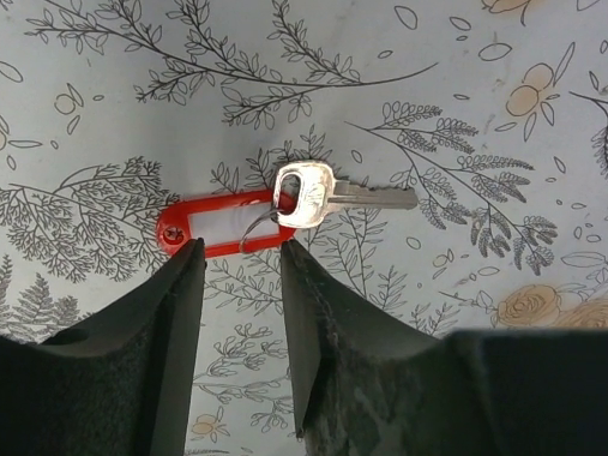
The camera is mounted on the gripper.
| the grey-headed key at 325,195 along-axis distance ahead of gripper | 0.7 inches |
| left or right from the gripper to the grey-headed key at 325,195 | right |
